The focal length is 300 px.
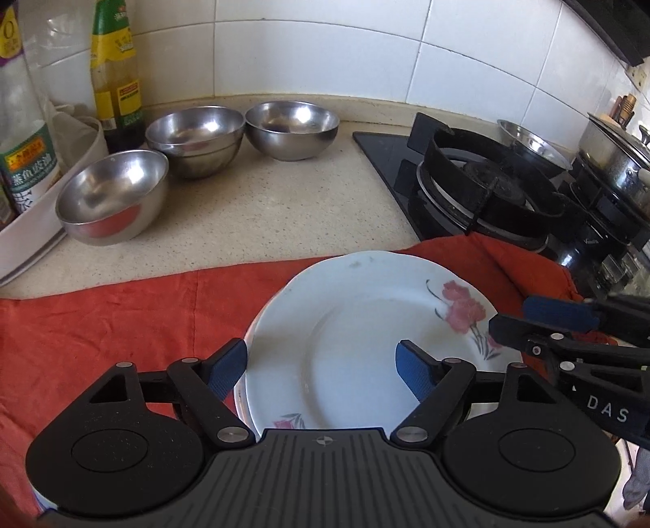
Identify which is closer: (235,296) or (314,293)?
(314,293)

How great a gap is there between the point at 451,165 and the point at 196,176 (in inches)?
10.45

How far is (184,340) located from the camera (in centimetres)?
18.5

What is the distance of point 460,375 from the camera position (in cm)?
8.9

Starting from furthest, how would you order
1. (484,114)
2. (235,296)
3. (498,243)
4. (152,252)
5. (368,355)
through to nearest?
(484,114)
(498,243)
(152,252)
(235,296)
(368,355)

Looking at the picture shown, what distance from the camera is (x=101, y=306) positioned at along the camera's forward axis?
0.19 metres

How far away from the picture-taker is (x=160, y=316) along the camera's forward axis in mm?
193

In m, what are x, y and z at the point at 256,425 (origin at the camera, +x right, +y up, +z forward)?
(-0.031, -0.068, 0.122)

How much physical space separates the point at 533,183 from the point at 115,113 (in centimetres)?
58.2

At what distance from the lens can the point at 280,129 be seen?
0.35 metres

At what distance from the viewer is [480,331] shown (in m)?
0.17

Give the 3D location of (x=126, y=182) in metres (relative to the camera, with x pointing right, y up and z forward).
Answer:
(-0.191, 0.089, 0.239)

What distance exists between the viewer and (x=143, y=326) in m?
0.19

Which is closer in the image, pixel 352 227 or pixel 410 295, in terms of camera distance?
pixel 410 295

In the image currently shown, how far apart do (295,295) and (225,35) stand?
0.40m

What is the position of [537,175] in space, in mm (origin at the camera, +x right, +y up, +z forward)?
(308, 143, 342)

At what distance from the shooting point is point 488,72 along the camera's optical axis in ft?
1.39

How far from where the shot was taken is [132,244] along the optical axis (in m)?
0.23

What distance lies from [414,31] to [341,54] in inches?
5.20

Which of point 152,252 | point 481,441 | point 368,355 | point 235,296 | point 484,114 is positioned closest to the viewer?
point 481,441

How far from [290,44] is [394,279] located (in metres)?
0.39

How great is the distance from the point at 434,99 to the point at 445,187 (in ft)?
0.96
